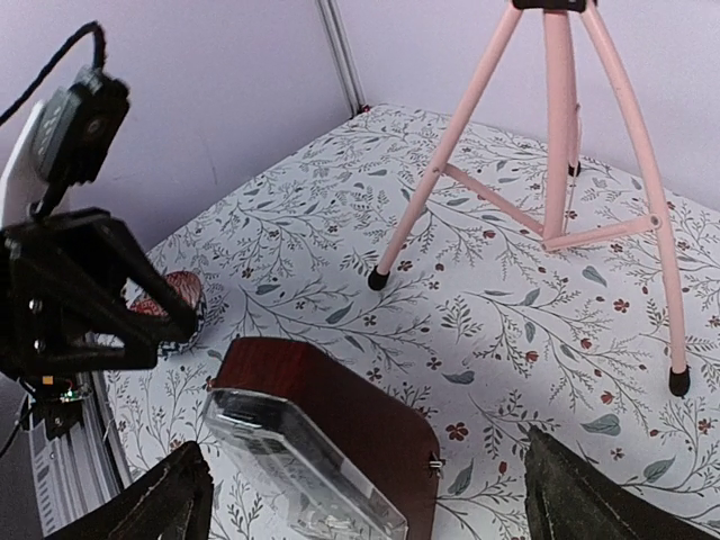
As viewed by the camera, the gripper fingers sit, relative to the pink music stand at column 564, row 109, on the left.
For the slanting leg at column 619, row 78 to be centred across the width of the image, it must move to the left.
